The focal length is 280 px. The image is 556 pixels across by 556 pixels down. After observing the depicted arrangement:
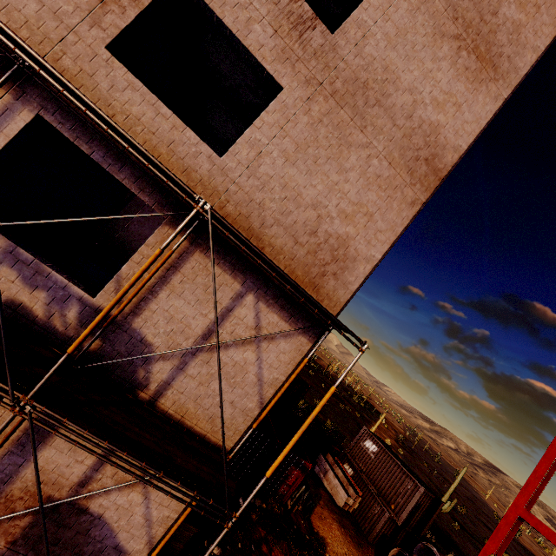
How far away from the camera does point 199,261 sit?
620 cm

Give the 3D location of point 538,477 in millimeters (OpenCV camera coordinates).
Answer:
(9308, 7133, 9945)

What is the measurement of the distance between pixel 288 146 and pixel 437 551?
73.5ft

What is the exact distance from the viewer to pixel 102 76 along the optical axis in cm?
546

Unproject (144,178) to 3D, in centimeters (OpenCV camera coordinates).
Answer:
(-278, -207, 579)

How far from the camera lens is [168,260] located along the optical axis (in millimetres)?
6031

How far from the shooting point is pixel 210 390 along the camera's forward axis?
649 cm

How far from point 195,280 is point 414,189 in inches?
241

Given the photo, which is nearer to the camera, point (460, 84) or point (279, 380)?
point (279, 380)

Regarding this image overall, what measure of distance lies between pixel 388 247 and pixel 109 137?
6.87m

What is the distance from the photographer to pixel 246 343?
6617 millimetres

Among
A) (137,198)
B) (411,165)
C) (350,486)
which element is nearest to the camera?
(411,165)

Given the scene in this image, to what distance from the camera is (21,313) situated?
5.44 meters

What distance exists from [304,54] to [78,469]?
34.3ft

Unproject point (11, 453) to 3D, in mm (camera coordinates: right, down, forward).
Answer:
(-5354, 3537, 5590)

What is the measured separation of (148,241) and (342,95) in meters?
5.69

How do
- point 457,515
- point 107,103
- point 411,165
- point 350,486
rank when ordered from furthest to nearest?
point 457,515
point 350,486
point 411,165
point 107,103

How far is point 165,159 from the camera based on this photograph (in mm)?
5859

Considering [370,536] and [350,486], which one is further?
[350,486]

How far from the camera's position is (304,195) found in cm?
668

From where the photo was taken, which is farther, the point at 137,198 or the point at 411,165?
the point at 137,198

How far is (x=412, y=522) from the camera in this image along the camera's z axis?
17.1m

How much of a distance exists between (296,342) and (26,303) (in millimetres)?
5705
